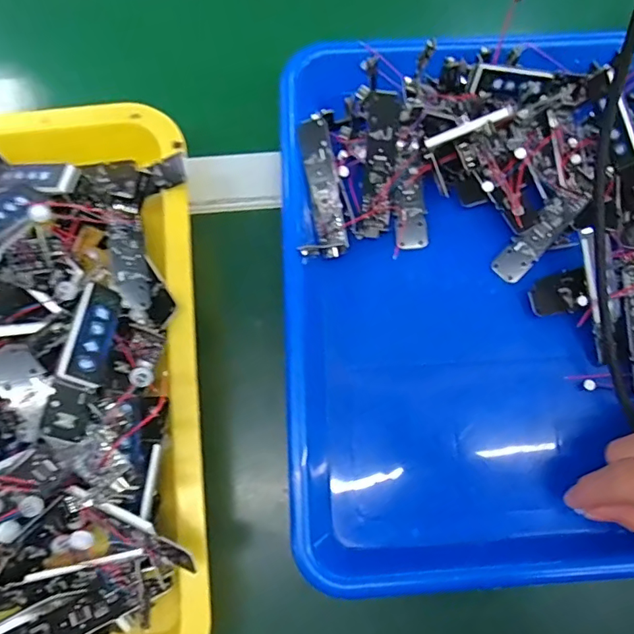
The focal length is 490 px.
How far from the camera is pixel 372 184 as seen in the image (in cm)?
30.6

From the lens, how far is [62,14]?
21.88 inches

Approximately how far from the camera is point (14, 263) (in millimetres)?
275

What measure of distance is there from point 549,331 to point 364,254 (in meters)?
0.123

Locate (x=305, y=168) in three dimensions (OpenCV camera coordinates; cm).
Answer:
(-0.4, -8.9, 31.4)

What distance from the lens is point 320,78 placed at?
0.330 m

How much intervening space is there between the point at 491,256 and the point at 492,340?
0.173 ft

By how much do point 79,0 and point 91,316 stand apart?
43.9 centimetres

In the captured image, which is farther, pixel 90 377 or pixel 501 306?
pixel 501 306

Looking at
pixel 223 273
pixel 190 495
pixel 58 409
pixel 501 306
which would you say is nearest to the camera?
pixel 58 409

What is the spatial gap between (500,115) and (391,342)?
0.142 metres

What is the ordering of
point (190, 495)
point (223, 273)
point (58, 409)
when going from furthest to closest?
1. point (223, 273)
2. point (190, 495)
3. point (58, 409)

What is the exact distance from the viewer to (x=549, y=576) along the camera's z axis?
0.237m

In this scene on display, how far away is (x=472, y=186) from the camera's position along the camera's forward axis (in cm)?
30.6

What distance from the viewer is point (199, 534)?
25.4 centimetres

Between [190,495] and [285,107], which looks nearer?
[190,495]

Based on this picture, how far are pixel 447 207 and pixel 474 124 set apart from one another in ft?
0.170

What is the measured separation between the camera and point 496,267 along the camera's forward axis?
299 millimetres

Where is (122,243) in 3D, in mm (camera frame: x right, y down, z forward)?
(-106, -40, 303)

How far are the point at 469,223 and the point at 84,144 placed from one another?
24.4 centimetres

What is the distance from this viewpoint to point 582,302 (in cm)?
26.4

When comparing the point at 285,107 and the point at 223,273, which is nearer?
the point at 285,107

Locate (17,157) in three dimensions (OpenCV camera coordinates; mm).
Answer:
(-177, -95, 337)
